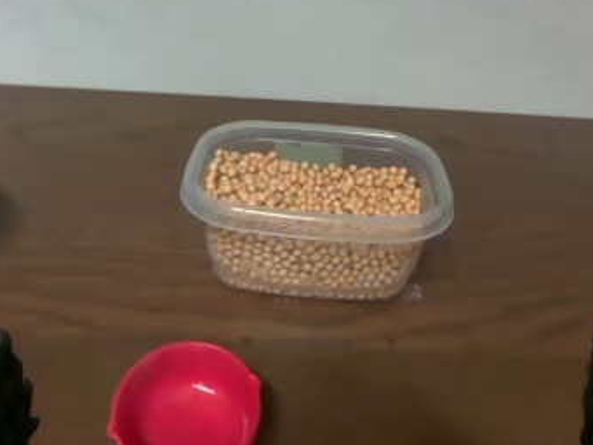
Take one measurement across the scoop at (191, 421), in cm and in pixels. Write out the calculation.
Physical size ≈ 6.2 cm
Edges: (114, 404), (253, 435)
Size in pixels = √((253 - 114)² + (435 - 404)²) = 142 px
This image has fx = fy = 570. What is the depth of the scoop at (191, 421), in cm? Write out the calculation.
Distance from the camera = focal length · physical size / size in pixels = 570 · 6.2 / 142 = 24.9 cm
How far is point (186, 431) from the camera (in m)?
0.257
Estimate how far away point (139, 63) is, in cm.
59.3
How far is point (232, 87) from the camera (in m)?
0.611
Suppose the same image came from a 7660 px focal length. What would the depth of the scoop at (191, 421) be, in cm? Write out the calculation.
Distance from the camera = focal length · physical size / size in pixels = 7660 · 6.2 / 142 = 334.5 cm
